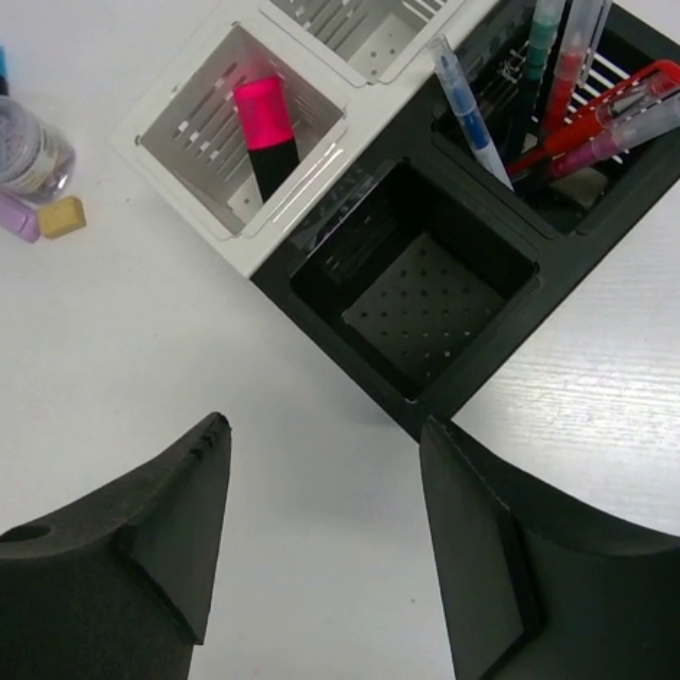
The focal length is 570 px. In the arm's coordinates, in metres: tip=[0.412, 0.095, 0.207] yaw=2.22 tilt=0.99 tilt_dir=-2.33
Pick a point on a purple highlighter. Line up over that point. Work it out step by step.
Purple highlighter: at (12, 214)
Where the gripper would land: (410, 418)
Offset right in the image ≈ -0.296 m
Offset up in the image ≈ 0.156 m
Image right, in the arm's axes = (cos(yaw), sin(yaw)) = (cos(2.22), sin(2.22)) = (-0.605, 0.797)
Image up, in the arm's axes = (-sin(yaw), cos(yaw)) = (-0.797, -0.605)
Move = offset right · image right + offset up · image up = -0.296 · (-0.605, 0.797) + 0.156 · (-0.797, -0.605) = (0.055, -0.330) m
New position = tip + move = (0.412, 0.095) + (0.055, -0.330) = (0.467, -0.235) m
Length of the move = √(0.055² + (-0.330)²) = 0.335 m
Already lined up (within 0.02 m)? 0.335 ≥ 0.02, so no
